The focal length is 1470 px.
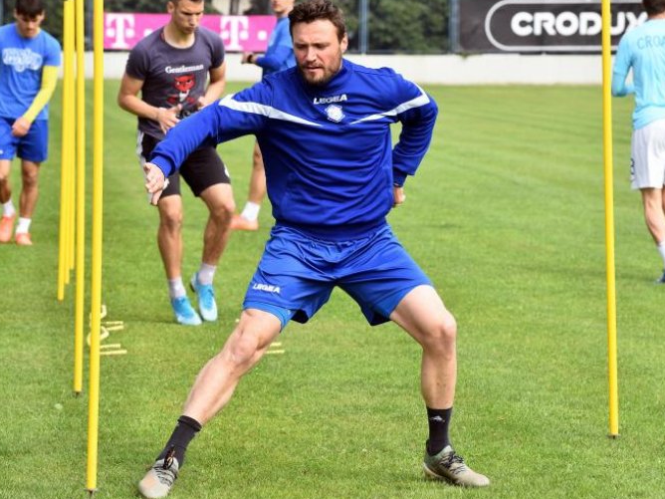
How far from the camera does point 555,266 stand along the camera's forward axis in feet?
40.2

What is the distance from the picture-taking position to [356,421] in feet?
24.1

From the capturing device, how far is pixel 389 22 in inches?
1694

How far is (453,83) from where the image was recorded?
42739mm

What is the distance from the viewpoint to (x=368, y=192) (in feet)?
21.0

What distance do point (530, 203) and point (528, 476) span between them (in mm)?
10011

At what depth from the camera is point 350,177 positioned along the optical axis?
636 centimetres

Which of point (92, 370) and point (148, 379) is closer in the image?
point (92, 370)

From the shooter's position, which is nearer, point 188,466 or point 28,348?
point 188,466

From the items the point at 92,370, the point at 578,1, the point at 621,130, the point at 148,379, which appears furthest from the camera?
the point at 578,1

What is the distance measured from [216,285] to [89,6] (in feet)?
103

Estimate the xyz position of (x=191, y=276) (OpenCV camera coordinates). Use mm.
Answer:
(-1124, 214, 11739)

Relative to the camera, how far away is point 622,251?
13.1 metres

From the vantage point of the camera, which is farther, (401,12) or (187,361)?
(401,12)

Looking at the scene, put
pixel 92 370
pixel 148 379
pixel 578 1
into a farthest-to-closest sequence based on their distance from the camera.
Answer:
pixel 578 1 > pixel 148 379 > pixel 92 370

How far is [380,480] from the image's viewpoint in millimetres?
6367

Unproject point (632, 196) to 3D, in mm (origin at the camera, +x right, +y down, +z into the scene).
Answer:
(3457, -608, 17008)

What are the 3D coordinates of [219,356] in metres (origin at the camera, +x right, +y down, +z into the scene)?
(-0.47, 0.44, 6.13)

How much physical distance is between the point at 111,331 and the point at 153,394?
5.86 feet

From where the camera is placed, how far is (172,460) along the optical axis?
19.9ft

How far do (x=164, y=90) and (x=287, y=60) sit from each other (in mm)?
4599

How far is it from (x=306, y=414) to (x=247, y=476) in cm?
110

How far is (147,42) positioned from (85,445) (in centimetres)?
374
